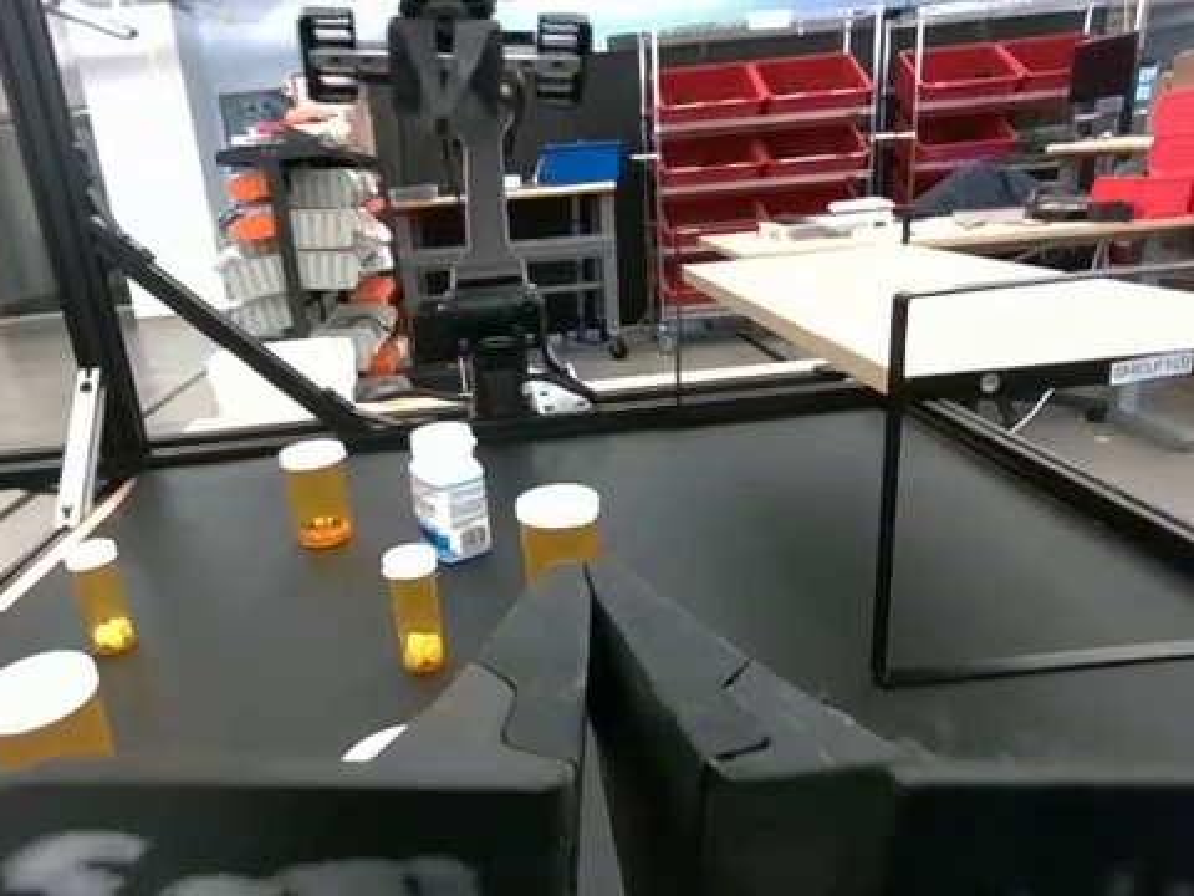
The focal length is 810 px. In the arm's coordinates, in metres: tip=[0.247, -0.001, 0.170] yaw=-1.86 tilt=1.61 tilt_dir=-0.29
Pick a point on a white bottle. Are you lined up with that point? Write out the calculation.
White bottle: at (444, 469)
Spot straight below the gripper: below the picture
Offset right in the picture ≈ -0.062 m
Offset up in the picture ≈ 0.385 m
Picture right, in the arm's axes = (cos(yaw), sin(yaw)) = (cos(-1.86), sin(-1.86)) = (-0.285, -0.958)
Picture up, in the arm's axes = (-sin(yaw), cos(yaw)) = (0.958, -0.285)
Move = offset right × picture right + offset up × picture up = -0.062 × (-0.285, -0.958) + 0.385 × (0.958, -0.285) = (0.387, -0.050) m
Goal = tip + move = (0.247, -0.001) + (0.387, -0.050) = (0.634, -0.051) m
Distance to move = √(0.387² + (-0.050)²) = 0.390 m
Lined up (within 0.02 m)? 0.390 ≥ 0.02, so no
